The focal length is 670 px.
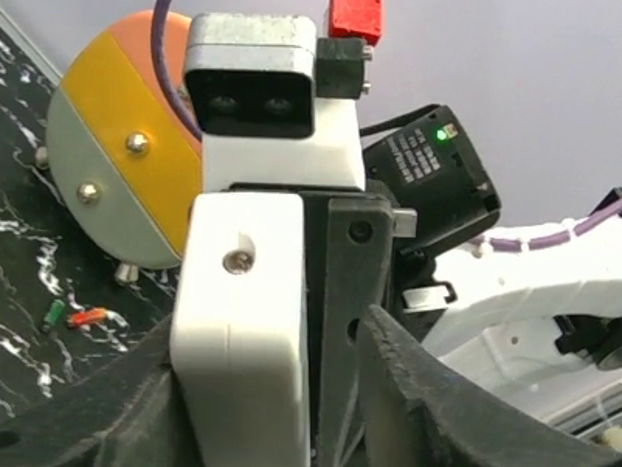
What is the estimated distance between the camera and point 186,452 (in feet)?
0.371

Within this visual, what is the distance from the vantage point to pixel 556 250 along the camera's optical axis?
17.17 inches

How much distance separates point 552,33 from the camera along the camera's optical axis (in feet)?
2.414

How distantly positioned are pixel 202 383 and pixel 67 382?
20.43 inches

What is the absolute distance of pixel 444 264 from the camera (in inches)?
15.55

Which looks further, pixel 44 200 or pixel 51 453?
pixel 44 200

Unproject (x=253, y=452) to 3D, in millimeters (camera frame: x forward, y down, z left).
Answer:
(122, 40, 11)

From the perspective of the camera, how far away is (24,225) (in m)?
0.648

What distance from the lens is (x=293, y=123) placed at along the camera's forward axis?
0.229 m

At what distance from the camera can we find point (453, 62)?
0.772 m

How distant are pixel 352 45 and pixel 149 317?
544 mm

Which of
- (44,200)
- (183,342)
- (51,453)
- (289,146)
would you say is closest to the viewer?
(51,453)

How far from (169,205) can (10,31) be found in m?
0.379

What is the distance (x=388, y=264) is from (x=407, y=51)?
1.989 feet

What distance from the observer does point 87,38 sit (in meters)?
0.879

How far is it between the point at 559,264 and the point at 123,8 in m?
0.656

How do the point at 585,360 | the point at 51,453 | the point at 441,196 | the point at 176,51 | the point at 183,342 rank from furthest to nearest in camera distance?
1. the point at 176,51
2. the point at 585,360
3. the point at 441,196
4. the point at 183,342
5. the point at 51,453

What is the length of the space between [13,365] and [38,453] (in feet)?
1.741

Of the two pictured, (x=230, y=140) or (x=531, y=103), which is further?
(x=531, y=103)

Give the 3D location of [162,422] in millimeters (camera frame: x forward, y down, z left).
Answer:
(94, 27, 21)

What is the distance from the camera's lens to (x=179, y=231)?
24.87 inches

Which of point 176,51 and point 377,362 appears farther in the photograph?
point 176,51

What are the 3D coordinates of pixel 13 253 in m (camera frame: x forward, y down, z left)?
(0.614, 0.019, 0.277)
